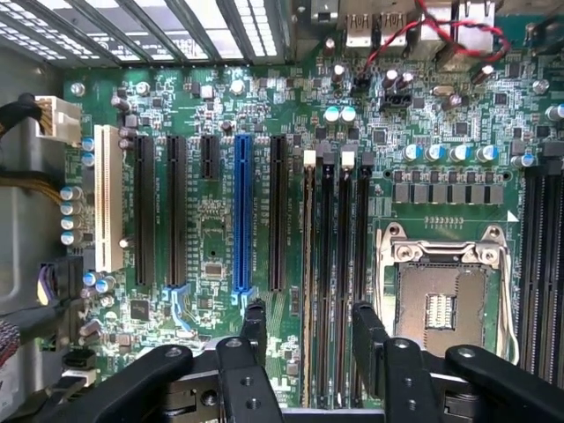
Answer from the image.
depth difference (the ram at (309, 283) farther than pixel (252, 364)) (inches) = 4.4
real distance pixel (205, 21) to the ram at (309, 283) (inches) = 5.8
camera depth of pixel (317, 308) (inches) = 8.1
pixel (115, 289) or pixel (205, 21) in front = pixel (205, 21)
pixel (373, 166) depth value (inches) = 7.9
